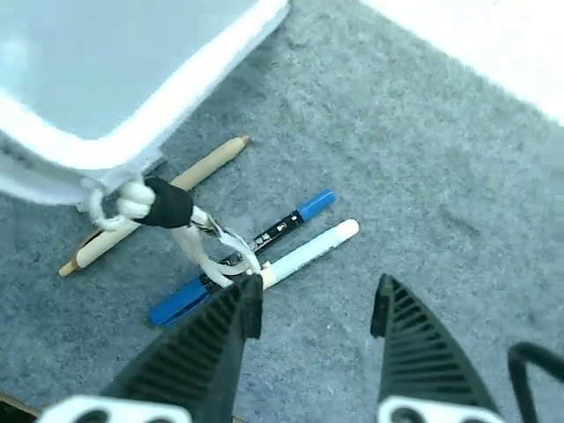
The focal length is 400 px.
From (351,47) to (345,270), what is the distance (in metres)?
0.150

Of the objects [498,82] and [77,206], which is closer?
[77,206]

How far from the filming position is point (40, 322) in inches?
10.04

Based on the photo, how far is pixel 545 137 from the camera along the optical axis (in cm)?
27.6

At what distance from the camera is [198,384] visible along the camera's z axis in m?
0.084

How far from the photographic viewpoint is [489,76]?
10.79 inches

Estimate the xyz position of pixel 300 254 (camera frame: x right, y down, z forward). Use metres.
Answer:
(0.006, 0.027, 0.255)

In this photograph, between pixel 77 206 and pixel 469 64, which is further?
pixel 469 64

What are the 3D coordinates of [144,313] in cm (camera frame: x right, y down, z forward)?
(-9.6, 6.6, 25.9)

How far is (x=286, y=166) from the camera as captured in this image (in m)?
0.264

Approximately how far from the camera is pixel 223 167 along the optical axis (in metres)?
0.262

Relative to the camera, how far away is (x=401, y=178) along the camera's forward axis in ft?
0.883

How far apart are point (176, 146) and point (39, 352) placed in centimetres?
15.9

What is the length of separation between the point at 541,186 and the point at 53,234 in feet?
1.075

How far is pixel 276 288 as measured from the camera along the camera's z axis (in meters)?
0.263

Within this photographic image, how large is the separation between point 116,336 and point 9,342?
6.8cm

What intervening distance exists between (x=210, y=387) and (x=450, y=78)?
260 mm

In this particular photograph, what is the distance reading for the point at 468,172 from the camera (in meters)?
0.272

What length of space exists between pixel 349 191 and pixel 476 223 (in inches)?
3.53

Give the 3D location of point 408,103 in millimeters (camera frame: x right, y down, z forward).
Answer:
(79, -74, 270)
